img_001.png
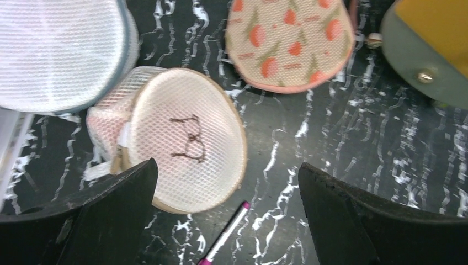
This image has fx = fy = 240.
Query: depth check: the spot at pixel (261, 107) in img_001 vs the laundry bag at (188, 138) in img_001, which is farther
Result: spot at pixel (261, 107) in img_001
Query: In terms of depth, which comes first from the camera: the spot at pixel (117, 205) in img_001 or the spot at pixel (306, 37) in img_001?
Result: spot at pixel (117, 205) in img_001
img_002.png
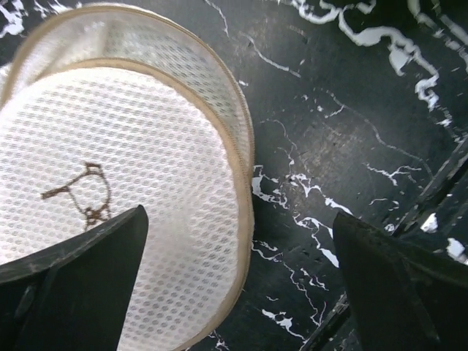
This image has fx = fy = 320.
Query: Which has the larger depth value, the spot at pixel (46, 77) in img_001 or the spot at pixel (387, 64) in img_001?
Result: spot at pixel (387, 64) in img_001
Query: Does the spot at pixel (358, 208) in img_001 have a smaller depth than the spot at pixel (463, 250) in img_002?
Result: yes
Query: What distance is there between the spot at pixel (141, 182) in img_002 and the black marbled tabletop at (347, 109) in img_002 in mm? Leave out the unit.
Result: 157
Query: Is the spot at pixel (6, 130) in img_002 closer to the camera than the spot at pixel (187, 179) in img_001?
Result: yes
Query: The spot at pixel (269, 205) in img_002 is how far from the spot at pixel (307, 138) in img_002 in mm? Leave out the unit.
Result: 58
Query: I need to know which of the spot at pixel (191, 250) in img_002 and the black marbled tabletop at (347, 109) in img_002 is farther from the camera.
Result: black marbled tabletop at (347, 109) in img_002
